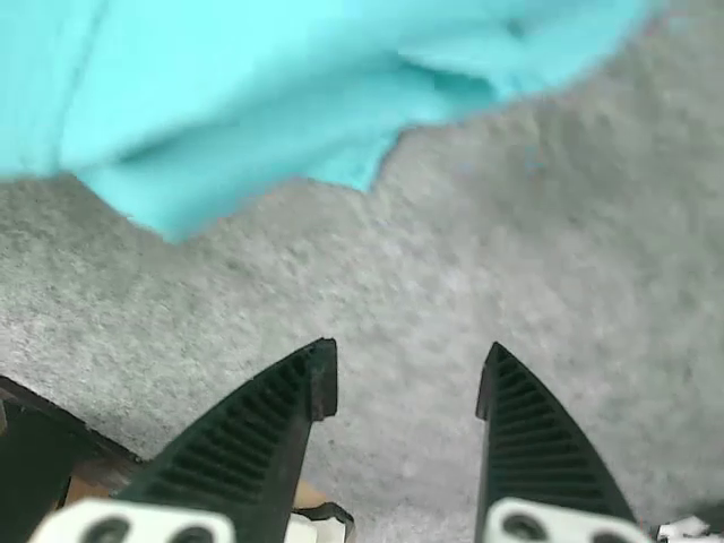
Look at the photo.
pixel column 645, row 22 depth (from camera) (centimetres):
14.2
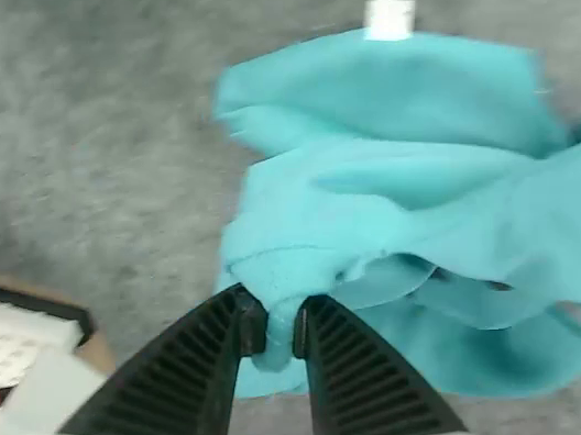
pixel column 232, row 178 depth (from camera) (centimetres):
22.8
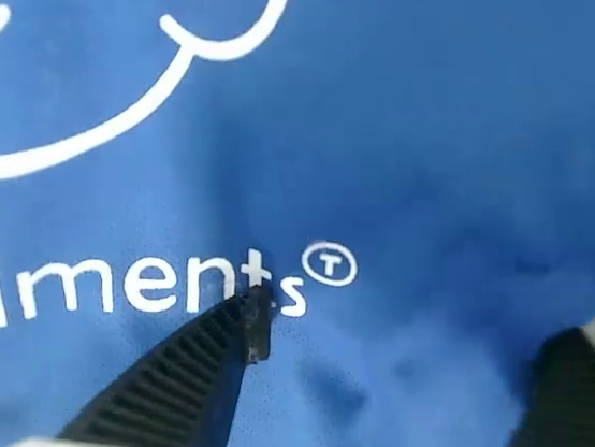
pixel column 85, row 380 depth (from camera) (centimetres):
14.2
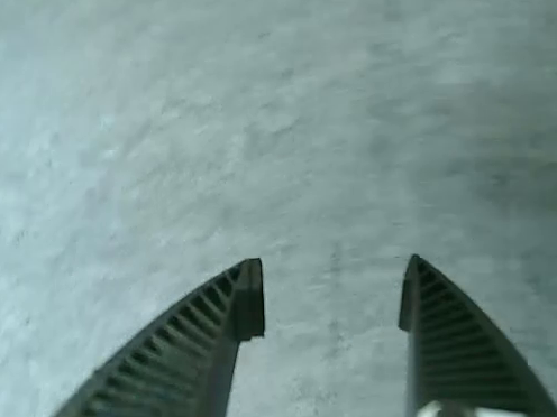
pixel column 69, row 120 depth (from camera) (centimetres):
32.6
